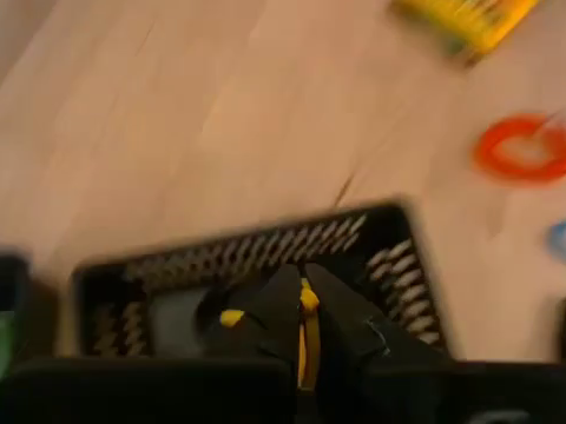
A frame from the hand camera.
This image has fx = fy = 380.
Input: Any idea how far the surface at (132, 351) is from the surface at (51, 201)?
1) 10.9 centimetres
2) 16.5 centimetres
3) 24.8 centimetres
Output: 1
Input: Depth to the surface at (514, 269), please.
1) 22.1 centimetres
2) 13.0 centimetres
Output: 1
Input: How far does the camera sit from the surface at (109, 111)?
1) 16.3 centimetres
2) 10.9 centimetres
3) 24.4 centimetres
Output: 3
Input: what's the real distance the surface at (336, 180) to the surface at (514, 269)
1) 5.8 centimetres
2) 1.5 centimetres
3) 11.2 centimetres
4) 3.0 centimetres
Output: 3
